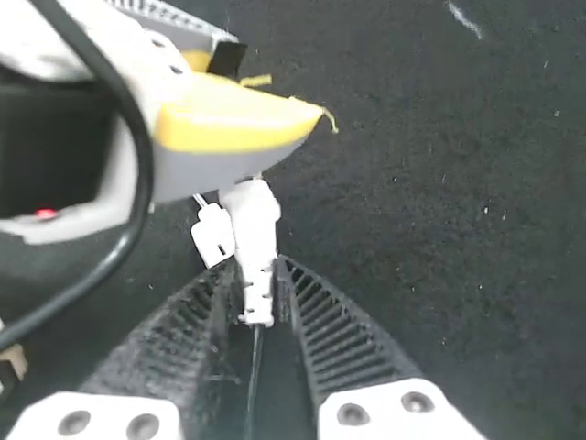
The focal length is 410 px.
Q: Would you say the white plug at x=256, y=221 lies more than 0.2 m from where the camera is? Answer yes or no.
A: No.
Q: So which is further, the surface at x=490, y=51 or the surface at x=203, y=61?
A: The surface at x=490, y=51.
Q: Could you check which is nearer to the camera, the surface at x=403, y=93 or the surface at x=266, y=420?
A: The surface at x=266, y=420.
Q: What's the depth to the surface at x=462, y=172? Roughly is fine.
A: 0.24 m.
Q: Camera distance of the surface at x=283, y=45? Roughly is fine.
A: 0.26 m.
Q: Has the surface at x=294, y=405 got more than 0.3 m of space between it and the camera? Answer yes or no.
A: No.
